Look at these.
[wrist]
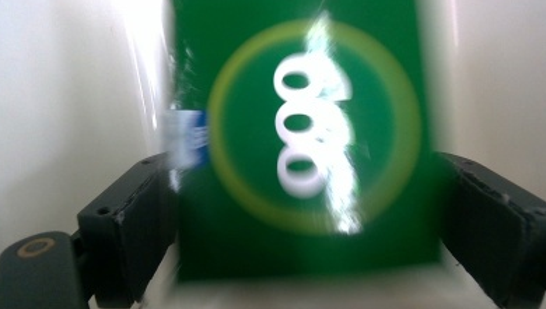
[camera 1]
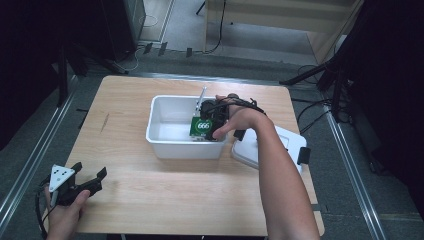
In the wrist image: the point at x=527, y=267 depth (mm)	64
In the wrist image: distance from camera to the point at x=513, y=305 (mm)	68
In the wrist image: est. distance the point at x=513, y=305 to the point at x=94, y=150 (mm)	191
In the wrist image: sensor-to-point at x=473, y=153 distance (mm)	190
